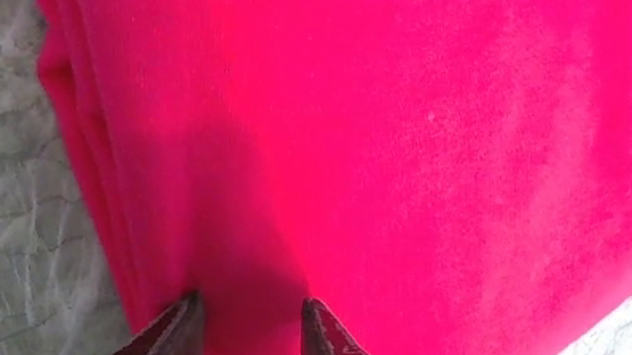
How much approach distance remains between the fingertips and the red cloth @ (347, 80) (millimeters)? 42 millimeters
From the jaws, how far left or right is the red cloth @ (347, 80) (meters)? Right by 0.023 meters
